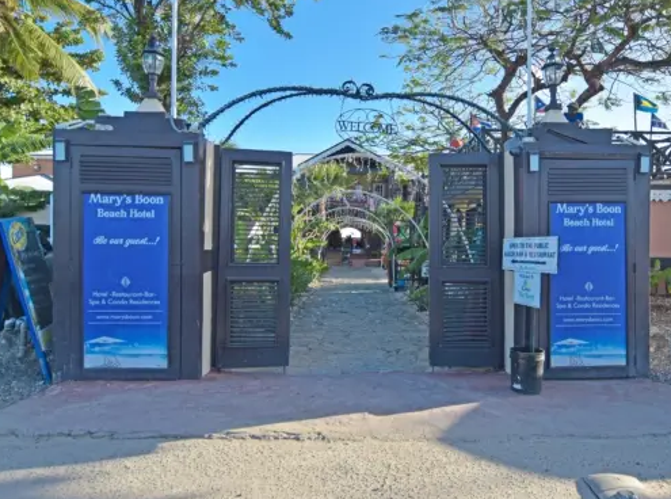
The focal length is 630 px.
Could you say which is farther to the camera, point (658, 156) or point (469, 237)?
point (658, 156)

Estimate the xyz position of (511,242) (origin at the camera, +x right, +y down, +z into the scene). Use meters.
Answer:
(1.82, -0.08, 6.44)

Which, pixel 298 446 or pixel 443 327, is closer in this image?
pixel 298 446

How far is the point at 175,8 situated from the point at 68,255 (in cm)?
303

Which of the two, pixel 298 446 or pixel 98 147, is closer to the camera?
pixel 298 446

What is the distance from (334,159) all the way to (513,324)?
1690 centimetres

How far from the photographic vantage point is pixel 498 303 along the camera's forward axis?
699 centimetres

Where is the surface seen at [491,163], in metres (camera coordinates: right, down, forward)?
(1.75, -0.96, 7.01)

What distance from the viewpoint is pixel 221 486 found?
4080mm

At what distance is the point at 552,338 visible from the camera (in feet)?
21.7

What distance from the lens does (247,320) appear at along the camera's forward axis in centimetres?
705

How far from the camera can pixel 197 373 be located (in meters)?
6.66

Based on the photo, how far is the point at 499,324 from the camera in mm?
6999

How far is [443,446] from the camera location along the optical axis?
4.78m

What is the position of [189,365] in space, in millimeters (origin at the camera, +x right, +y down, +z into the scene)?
(-1513, 1204, 6661)

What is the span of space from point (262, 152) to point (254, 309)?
1.74 meters

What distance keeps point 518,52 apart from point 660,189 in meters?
4.84

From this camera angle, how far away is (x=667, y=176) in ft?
43.2

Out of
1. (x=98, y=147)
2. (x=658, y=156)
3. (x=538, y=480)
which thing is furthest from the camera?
(x=658, y=156)

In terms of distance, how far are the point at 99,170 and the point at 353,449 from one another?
3.87 m

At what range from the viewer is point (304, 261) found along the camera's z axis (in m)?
15.3

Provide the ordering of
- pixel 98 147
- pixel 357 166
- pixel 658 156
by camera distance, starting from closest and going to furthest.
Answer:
1. pixel 98 147
2. pixel 658 156
3. pixel 357 166

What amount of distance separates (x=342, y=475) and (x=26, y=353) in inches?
192
